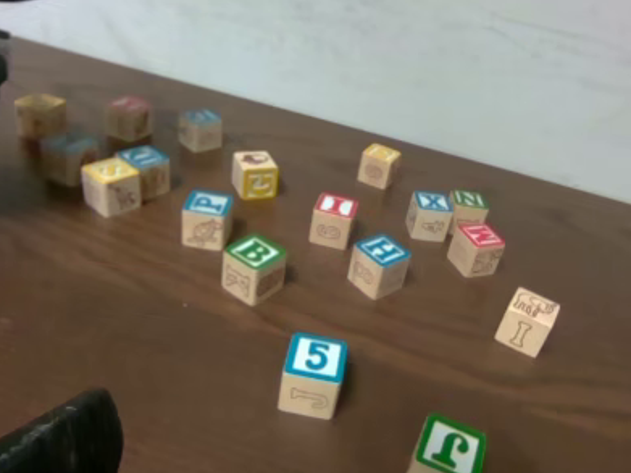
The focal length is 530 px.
**How long is a straight line from the fingertips to the block at pixel (x=317, y=355)?
[A] 18 cm [B] 12 cm [C] 8 cm [D] 6 cm**
A

